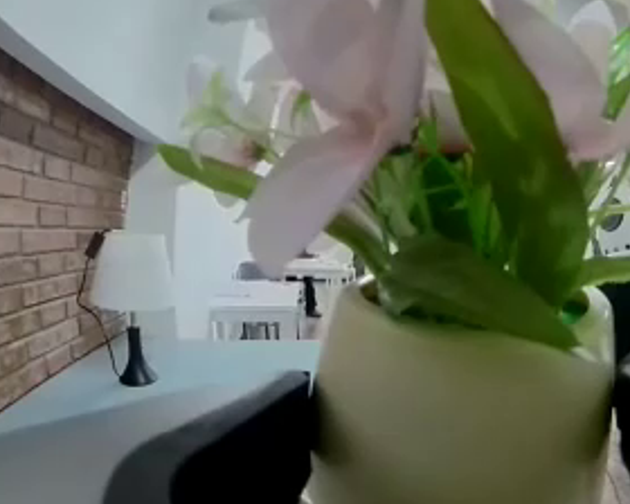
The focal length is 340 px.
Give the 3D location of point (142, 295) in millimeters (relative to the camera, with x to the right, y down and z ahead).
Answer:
(-388, 100, 799)

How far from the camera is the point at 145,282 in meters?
0.810

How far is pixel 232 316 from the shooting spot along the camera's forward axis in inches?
66.86

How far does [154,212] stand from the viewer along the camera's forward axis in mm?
1251

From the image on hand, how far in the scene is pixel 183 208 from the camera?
51.07 inches

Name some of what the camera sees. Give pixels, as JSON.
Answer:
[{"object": "potted flower", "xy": [505, 124]}]

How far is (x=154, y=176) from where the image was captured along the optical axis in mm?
1239

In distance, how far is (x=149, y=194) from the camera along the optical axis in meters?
1.245

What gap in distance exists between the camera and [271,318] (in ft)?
5.561

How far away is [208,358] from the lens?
3.429 feet
